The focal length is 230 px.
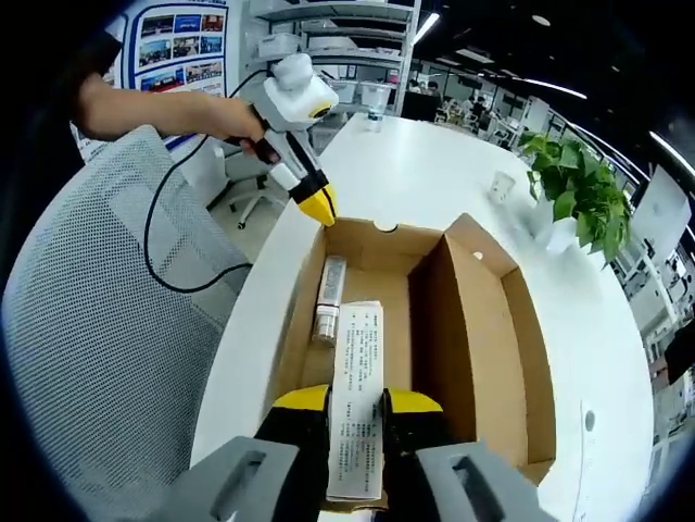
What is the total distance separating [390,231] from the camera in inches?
11.05

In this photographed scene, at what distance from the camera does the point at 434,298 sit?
26.9cm

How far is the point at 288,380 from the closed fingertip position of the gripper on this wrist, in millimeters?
89

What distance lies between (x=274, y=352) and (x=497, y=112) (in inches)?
271.28

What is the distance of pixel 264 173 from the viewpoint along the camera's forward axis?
127.2cm

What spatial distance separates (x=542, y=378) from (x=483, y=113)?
628.4cm

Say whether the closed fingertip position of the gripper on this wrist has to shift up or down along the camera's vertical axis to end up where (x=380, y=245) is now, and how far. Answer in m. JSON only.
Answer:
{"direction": "up", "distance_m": 0.100}

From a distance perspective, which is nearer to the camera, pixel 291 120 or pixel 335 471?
pixel 335 471

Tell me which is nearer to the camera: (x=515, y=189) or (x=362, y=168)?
(x=362, y=168)

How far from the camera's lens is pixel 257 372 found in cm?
23.1

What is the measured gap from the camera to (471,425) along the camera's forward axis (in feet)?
0.453

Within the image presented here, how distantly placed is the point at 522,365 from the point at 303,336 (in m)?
0.287

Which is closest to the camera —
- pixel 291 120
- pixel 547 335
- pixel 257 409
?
pixel 291 120

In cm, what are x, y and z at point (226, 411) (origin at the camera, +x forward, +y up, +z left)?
(19.5, -14.7, 14.5)

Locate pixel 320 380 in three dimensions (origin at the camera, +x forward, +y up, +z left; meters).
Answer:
(0.233, -0.110, 0.039)

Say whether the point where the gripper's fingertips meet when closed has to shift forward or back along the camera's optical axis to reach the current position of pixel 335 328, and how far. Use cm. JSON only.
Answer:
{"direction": "forward", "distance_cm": 12.8}

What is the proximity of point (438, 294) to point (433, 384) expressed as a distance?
105 millimetres

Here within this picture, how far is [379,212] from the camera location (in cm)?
43.6

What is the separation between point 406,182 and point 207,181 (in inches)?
68.96

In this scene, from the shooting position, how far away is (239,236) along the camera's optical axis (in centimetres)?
146.3

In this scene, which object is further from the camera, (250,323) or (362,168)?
(362,168)

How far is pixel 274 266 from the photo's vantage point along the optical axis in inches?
12.99

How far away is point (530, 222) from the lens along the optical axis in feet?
1.626

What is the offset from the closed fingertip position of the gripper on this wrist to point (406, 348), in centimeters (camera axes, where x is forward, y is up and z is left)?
(13.8, -2.8, -5.0)

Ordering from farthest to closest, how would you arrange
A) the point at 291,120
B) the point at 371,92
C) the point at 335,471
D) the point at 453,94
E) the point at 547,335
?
the point at 453,94, the point at 371,92, the point at 547,335, the point at 291,120, the point at 335,471

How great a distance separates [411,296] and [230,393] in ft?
0.867

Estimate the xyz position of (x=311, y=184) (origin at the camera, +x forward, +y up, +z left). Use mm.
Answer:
(232, 104, 50)
